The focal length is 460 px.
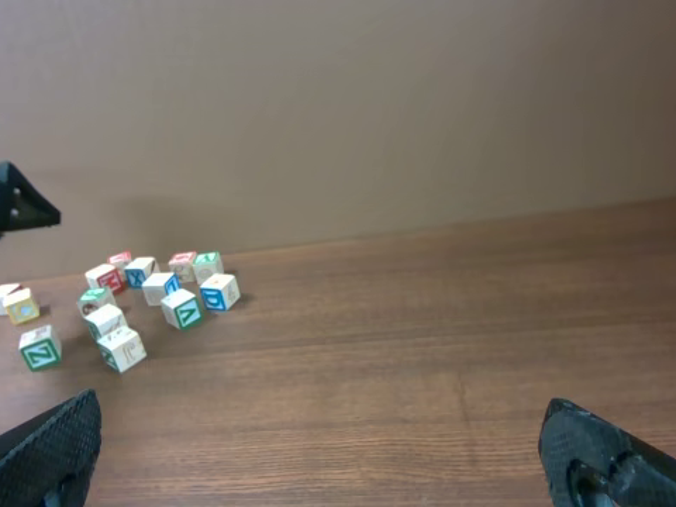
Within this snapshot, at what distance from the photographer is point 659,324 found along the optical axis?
0.389m

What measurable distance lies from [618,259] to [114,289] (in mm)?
599

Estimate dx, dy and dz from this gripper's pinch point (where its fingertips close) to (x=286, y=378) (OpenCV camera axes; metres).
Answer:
(-0.041, 0.073, 0.297)

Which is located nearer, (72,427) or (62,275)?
(72,427)

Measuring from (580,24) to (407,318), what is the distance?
0.395 metres

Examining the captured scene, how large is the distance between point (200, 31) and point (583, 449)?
574mm

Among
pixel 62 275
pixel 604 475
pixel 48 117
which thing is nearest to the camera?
pixel 604 475

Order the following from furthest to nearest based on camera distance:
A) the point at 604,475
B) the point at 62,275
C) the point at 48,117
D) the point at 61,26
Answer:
the point at 62,275, the point at 48,117, the point at 61,26, the point at 604,475

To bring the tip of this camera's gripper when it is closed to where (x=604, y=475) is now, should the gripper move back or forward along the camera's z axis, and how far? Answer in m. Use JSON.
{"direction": "back", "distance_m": 0.019}

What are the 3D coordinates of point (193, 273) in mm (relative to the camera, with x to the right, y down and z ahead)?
(-184, 26, 576)

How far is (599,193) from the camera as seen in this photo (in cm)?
61.2

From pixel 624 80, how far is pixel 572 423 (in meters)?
0.603

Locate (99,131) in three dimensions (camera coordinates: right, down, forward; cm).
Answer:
(-31.1, -15.9, 58.0)

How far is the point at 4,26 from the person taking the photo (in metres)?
0.525

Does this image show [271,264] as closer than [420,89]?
No

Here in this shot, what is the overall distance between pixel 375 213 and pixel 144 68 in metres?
0.344

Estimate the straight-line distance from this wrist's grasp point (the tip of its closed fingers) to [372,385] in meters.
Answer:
0.287

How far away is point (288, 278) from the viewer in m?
0.560

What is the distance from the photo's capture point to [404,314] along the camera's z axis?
45.3 cm

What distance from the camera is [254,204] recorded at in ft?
2.046

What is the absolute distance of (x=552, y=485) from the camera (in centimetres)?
9.2

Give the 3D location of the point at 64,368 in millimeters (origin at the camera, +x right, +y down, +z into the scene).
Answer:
(-279, 117, 452)

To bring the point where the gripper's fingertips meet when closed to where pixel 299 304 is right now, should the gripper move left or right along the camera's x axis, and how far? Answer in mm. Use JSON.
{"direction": "left", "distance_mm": 39}

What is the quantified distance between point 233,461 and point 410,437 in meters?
0.126

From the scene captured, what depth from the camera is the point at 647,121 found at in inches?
22.53

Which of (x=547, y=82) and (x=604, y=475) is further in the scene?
(x=547, y=82)

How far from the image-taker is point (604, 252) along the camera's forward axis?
1.660 feet
